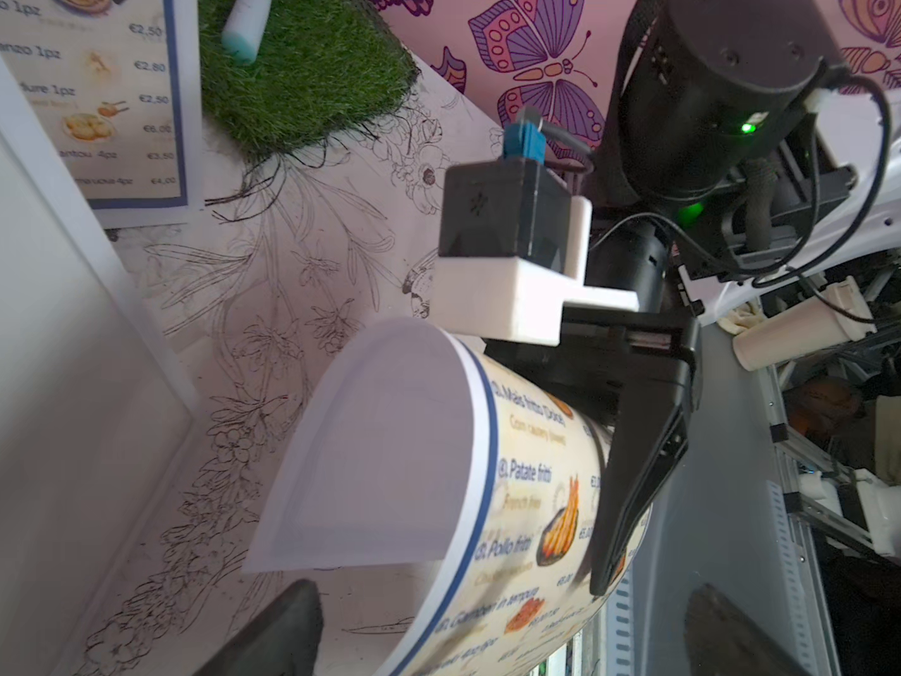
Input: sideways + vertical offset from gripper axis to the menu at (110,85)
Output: Slide 21.1 centimeters left and 11.1 centimeters up.
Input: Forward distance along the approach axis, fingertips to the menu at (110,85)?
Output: The menu at (110,85) is 20.4 centimeters ahead.
